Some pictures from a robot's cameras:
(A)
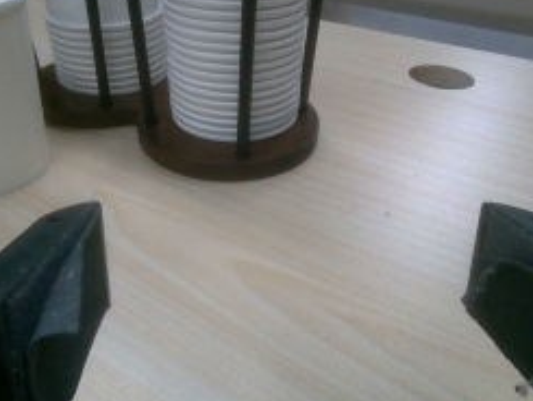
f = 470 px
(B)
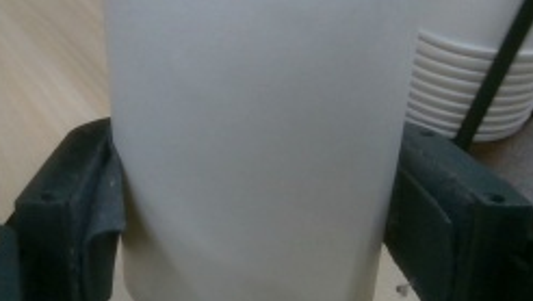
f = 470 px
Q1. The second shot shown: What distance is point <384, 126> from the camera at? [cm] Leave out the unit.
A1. 7.4

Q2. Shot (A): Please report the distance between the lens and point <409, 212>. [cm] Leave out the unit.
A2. 22.9

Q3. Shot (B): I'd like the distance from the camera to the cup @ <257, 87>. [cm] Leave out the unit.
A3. 6.1

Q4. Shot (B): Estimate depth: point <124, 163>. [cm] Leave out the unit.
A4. 7.3

